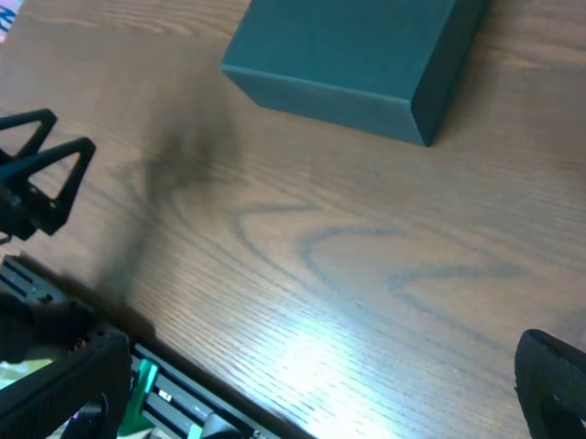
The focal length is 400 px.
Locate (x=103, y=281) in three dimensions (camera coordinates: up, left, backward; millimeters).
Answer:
(-80, 245, -527)

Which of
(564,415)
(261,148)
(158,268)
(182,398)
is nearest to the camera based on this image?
(564,415)

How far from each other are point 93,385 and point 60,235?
23.00 inches

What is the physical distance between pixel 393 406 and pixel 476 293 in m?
0.118

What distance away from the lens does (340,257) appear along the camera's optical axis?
1.254ft

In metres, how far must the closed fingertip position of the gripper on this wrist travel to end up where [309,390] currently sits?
0.299

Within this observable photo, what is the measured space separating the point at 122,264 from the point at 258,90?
284mm

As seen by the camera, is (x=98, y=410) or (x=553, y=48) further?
(x=553, y=48)

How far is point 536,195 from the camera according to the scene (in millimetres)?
314

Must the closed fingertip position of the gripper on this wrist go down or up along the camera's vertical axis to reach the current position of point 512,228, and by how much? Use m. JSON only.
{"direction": "up", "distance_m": 0.027}

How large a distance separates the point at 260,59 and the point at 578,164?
287mm

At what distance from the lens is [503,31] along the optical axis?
35.7 cm

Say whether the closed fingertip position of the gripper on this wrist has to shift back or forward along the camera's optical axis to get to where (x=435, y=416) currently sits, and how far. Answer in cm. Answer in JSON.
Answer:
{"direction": "forward", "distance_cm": 21.8}

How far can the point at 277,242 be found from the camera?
0.418m

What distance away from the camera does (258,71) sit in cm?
36.4

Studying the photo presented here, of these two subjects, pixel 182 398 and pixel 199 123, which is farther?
pixel 199 123

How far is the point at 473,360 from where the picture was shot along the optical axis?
0.309m

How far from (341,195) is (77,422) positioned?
0.332 meters

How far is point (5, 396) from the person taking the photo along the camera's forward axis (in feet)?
0.216

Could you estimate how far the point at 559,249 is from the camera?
0.298 m

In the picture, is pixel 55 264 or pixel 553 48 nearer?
pixel 553 48

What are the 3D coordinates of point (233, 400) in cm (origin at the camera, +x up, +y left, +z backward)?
(-18.2, 5.9, -40.1)

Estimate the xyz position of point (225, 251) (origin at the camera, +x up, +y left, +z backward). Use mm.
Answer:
(-36, 74, -446)

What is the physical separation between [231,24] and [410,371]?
0.470 meters

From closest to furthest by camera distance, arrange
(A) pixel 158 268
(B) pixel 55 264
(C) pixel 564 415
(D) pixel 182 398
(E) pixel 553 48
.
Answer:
1. (C) pixel 564 415
2. (E) pixel 553 48
3. (D) pixel 182 398
4. (A) pixel 158 268
5. (B) pixel 55 264

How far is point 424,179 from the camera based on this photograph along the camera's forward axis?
360 millimetres

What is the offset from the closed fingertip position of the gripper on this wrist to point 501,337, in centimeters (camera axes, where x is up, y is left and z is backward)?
(-5.9, -15.9, -20.9)
